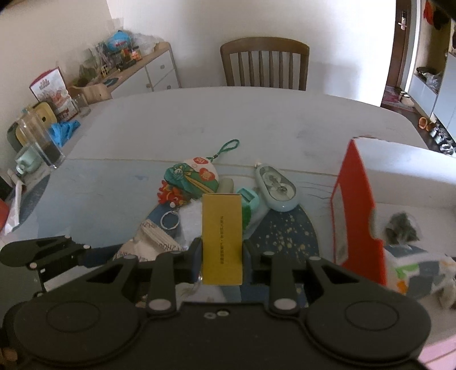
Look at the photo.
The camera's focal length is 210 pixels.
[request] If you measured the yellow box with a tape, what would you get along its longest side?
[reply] 6.4 centimeters
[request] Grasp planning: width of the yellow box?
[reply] 2.7 centimeters
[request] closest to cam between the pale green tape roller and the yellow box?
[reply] the yellow box
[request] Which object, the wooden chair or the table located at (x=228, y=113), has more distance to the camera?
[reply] the wooden chair
